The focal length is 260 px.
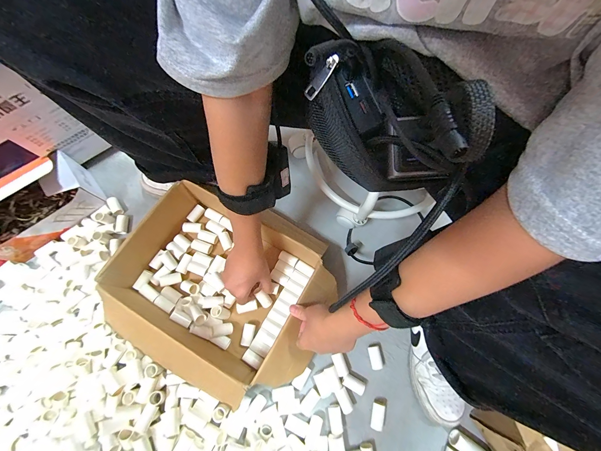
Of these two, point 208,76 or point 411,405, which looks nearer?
point 208,76

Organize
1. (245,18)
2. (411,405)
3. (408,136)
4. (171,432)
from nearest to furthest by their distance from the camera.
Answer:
(245,18) < (408,136) < (171,432) < (411,405)

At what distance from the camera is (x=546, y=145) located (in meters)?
0.14

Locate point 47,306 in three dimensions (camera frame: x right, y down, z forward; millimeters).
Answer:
(-424, 136, 440)

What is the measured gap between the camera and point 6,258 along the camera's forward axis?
0.46 meters

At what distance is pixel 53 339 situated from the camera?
41.5 cm

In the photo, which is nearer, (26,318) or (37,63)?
(37,63)

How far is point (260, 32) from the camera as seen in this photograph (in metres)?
0.17

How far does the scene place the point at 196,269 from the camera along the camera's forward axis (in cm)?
47.5

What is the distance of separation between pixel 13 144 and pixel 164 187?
0.760 ft

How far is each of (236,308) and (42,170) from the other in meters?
0.38

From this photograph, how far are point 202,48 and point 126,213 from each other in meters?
0.46

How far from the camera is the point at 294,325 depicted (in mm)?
384

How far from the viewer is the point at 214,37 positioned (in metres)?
0.17

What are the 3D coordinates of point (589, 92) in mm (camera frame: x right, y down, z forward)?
(131, -61, 120)

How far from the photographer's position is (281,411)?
0.41m

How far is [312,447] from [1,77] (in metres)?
0.69

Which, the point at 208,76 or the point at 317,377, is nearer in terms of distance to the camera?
the point at 208,76

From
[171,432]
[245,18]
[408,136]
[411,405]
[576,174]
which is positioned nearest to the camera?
[576,174]

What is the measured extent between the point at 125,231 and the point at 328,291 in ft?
1.34

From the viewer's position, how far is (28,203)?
45.3cm

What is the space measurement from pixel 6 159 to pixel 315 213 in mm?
548

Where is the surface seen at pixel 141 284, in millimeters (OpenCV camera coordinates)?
(-282, 104, 464)
